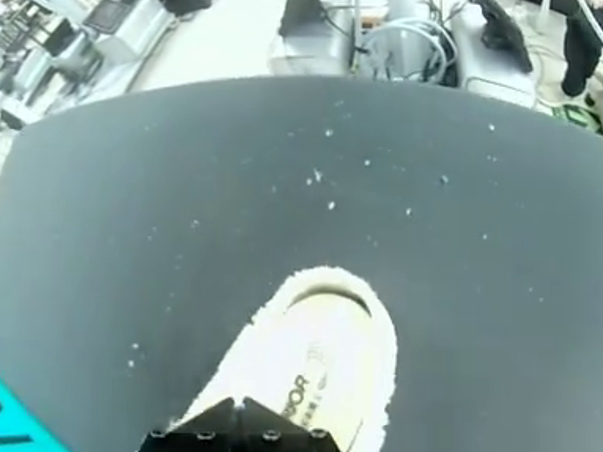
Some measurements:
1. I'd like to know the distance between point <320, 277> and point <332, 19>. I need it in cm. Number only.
103
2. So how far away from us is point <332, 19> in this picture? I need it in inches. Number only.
36
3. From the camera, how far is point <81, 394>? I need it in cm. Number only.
21
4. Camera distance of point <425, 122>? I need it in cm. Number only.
22
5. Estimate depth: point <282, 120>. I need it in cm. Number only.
25
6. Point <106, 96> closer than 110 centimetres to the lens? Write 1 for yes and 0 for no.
0
